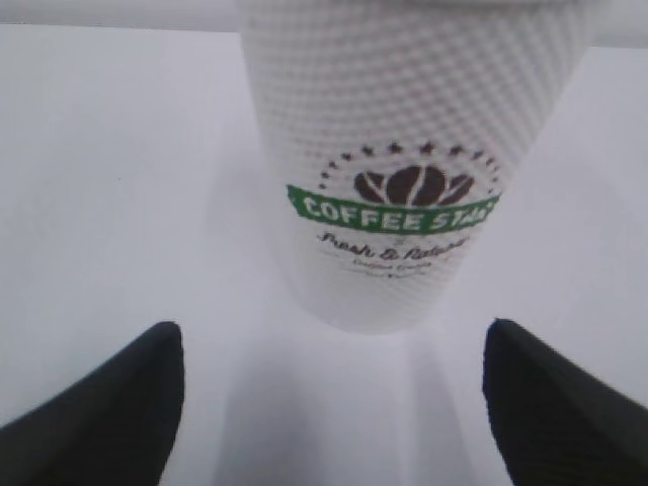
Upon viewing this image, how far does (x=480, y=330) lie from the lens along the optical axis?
0.171 m

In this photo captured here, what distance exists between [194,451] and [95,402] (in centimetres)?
6.9

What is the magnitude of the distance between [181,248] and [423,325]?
94mm

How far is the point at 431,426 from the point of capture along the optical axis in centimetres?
14.6

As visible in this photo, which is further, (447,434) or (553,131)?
(553,131)

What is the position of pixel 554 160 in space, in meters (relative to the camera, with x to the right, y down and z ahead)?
(0.111, -0.032, 0.242)

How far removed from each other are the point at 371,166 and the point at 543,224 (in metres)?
0.136

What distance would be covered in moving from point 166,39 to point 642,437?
314 mm

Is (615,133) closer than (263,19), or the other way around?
(263,19)

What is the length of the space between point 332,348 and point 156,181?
0.362ft

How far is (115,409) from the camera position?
8.0 cm

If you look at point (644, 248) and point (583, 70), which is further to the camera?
point (583, 70)

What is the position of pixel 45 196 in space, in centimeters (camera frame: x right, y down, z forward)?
(-11.5, -1.2, 20.7)

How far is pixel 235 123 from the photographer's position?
252 mm

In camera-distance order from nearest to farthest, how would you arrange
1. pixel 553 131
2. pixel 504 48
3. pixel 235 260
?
1. pixel 504 48
2. pixel 235 260
3. pixel 553 131

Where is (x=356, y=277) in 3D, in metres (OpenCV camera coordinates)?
(0.009, 0.014, 0.140)

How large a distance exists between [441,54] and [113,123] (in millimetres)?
209

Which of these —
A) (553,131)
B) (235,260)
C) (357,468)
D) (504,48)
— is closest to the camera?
(504,48)

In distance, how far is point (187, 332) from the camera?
165mm

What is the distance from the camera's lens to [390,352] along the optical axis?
16.3 centimetres

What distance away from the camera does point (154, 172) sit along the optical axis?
222 millimetres

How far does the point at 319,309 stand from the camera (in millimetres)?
167

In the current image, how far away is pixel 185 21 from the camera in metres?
0.349
